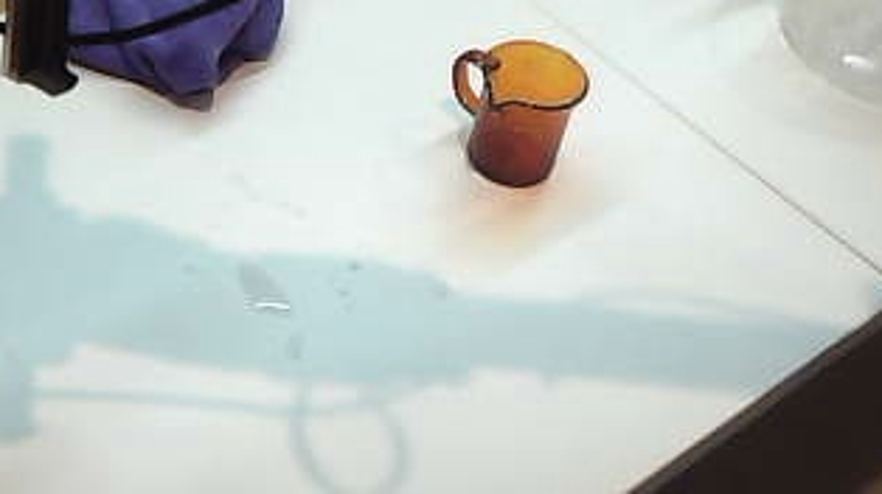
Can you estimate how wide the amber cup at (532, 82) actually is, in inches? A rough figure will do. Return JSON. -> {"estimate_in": 2}
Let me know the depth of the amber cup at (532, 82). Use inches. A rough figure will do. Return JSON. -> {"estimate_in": 27}
